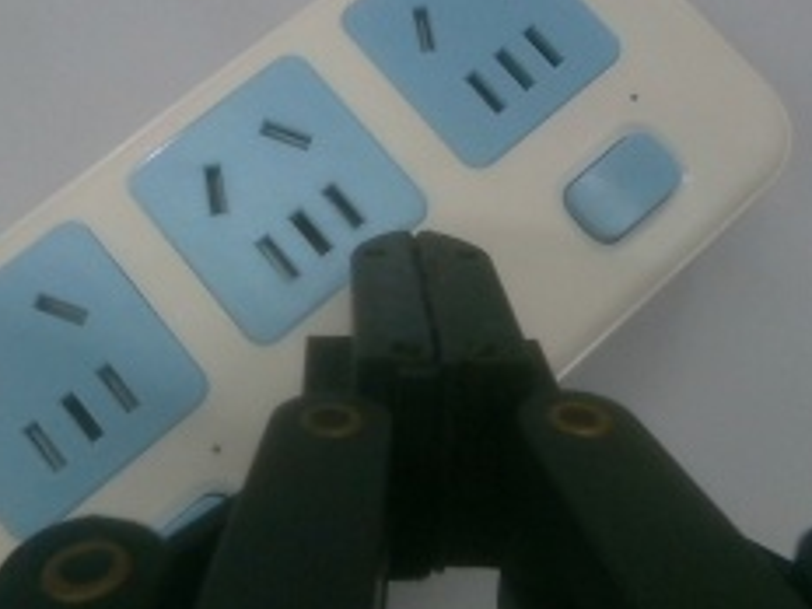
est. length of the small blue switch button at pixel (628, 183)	1.8 centimeters.
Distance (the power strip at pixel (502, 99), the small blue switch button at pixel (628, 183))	2.3 centimeters.
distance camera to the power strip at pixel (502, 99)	12.0 centimeters.
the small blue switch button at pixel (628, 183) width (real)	1.1 centimeters.
